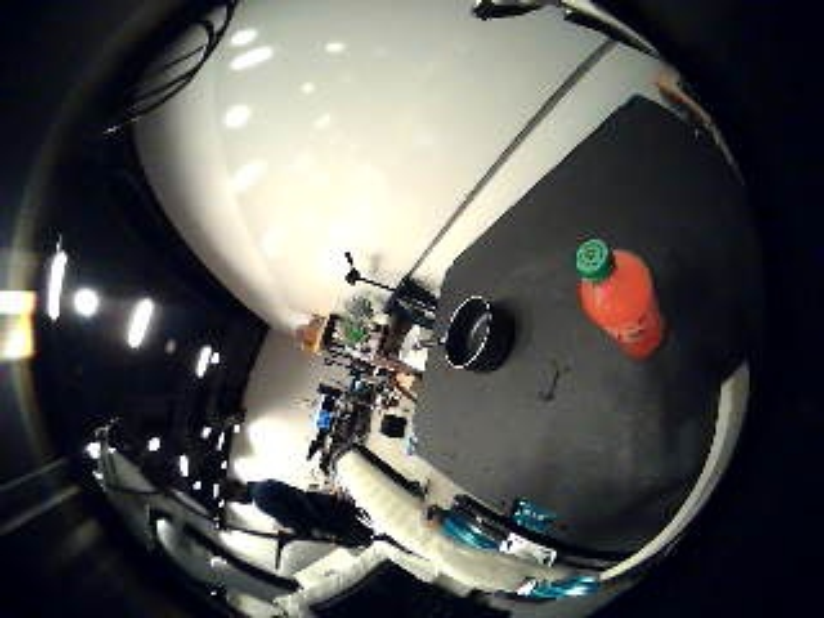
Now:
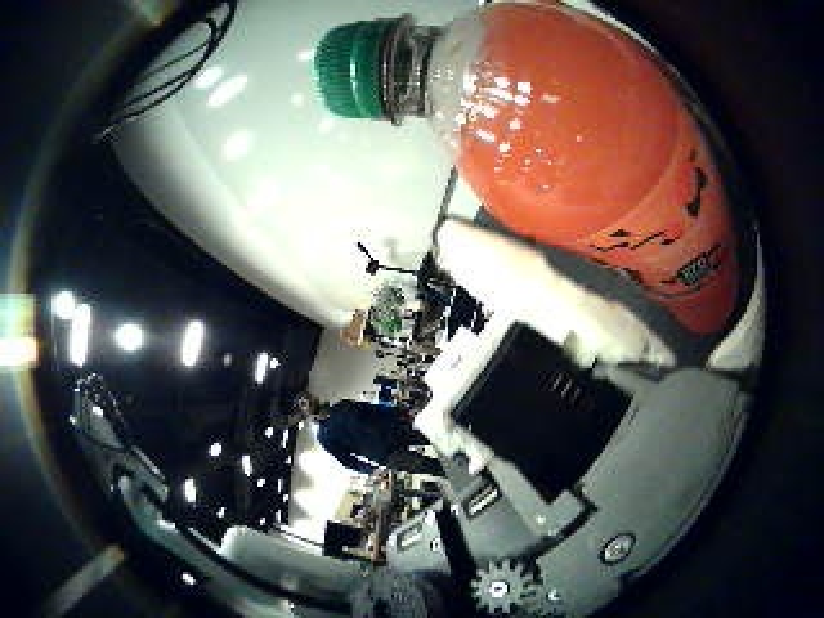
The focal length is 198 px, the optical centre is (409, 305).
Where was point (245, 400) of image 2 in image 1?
[184, 394]
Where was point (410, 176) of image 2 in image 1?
[417, 205]
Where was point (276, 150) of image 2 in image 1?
[296, 141]
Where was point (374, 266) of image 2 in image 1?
[354, 277]
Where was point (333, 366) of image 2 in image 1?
[274, 369]
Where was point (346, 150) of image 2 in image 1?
[367, 166]
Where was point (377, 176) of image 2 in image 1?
[387, 197]
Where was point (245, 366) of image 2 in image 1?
[188, 357]
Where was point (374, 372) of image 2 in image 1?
[318, 380]
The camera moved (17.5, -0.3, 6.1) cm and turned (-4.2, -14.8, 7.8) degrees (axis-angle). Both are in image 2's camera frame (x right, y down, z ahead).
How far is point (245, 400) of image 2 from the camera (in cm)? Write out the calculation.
In image 1: (184, 394)
Lens distortion: too large to triangulate
Depth ~ 345.2 cm
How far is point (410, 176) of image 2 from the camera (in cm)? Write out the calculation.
In image 1: (417, 205)
Lens distortion: too large to triangulate
Depth ~ 70.8 cm
